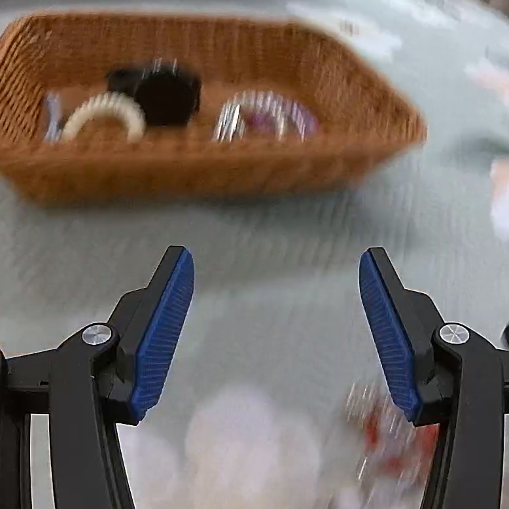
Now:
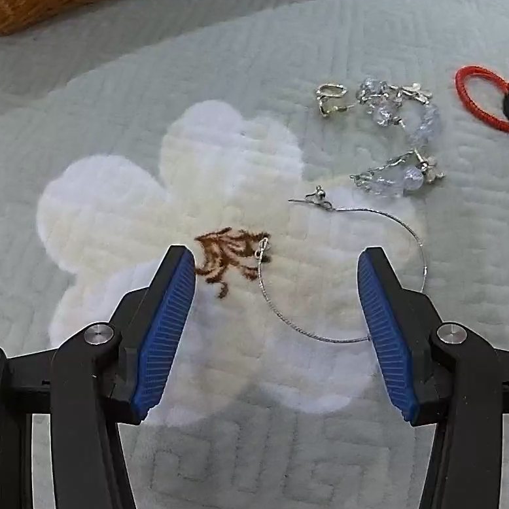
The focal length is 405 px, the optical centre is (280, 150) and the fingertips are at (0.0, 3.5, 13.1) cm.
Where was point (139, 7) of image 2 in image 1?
[181, 232]
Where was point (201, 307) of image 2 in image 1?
out of view
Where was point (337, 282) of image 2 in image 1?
out of view
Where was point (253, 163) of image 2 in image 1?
[273, 469]
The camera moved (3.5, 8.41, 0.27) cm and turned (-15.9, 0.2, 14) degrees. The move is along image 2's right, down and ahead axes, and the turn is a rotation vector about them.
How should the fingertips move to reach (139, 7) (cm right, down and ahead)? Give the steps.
Same point in image 1: (181, 232)
Lens distortion: too large to triangulate
Depth by eye ≈ 22.7 cm
Right of the camera ≈ -8.7 cm
Down from the camera ≈ -8.8 cm
Offset = (right, down, depth) − fingertips = (-8.7, -8.8, 22.7) − (0.0, 3.5, 13.1) = (-8.7, -12.3, 9.6) cm
Between the fingers? no
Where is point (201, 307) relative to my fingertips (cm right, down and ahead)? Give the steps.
Same point in image 1: out of view, so can't triangulate
Depth by eye ≈ 12.4 cm
Right of the camera ≈ -2.6 cm
Down from the camera ≈ 5.1 cm
Offset = (right, down, depth) − fingertips = (-2.6, 5.1, 12.4) − (0.0, 3.5, 13.1) = (-2.6, 1.6, -0.7) cm
Between the fingers? maybe
